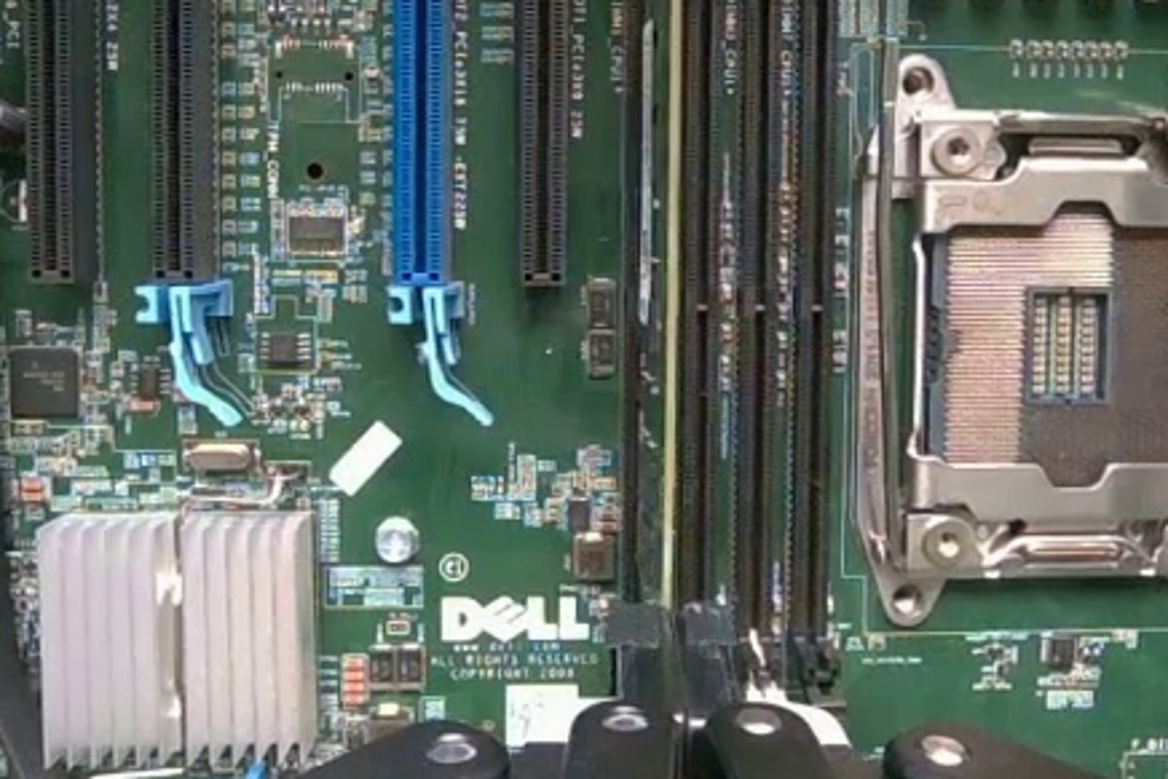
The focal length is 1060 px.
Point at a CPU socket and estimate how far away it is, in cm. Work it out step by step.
Position in the image: (1067, 301)
Edge pixels: (1058, 116), (1065, 577)
Apparent span = √((1065 - 1058)² + (577 - 116)²) = 461 px
Physical span ≈ 8.4 cm
Distance = focal length · physical span / apparent span = 1060 · 8.4 / 461 = 19.3 cm
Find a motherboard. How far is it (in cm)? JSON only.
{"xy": [614, 111], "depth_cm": 18.9}
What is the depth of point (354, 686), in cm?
19.0
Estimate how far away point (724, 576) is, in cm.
19.0
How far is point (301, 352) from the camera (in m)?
0.187
